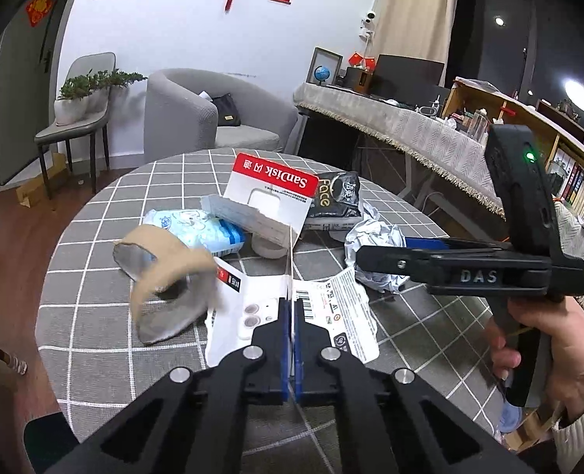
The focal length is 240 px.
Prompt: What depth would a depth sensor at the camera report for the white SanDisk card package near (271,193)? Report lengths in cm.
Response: Somewhere near 19.3 centimetres.

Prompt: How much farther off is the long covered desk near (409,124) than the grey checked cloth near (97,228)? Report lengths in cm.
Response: Roughly 66.6 centimetres.

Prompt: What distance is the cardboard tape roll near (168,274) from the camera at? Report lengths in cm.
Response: About 10.2 centimetres.

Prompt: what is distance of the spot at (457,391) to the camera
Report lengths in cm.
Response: Estimated at 11.5 centimetres.

